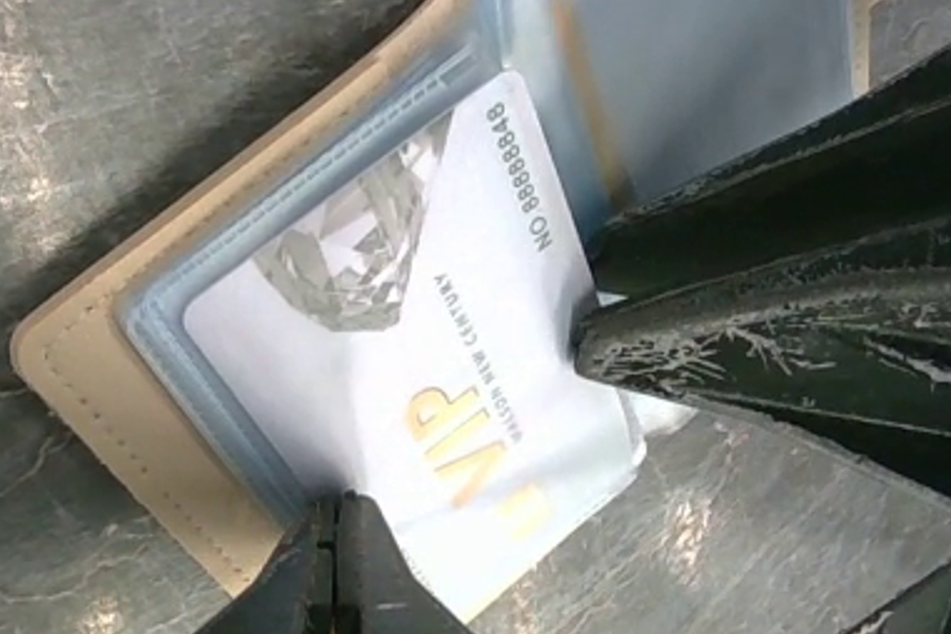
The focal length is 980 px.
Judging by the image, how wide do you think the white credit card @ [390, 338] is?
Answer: Approx. 2.1 inches
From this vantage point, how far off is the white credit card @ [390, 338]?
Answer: Approx. 5.4 inches
